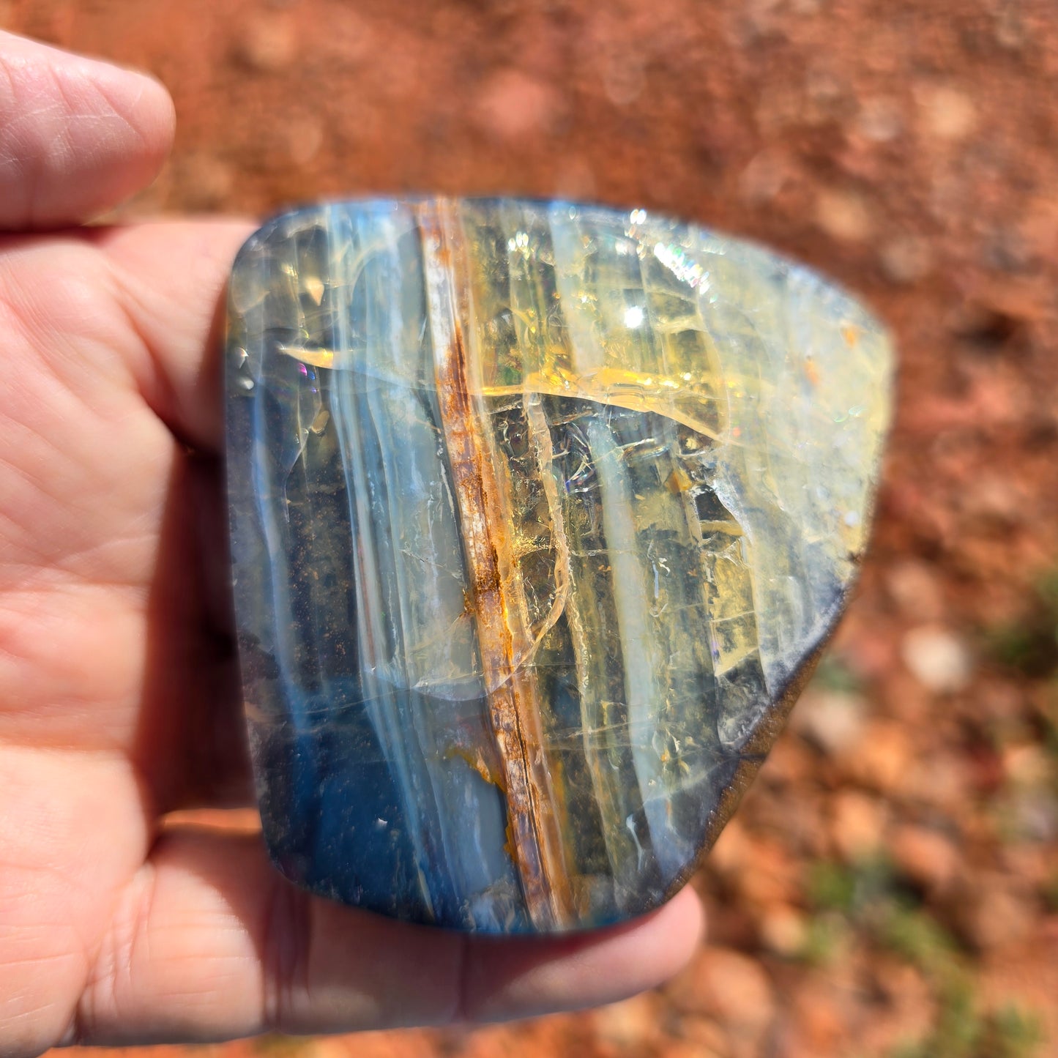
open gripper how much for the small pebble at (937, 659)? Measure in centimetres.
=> 1.8cm
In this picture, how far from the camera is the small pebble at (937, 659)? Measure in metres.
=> 0.460m
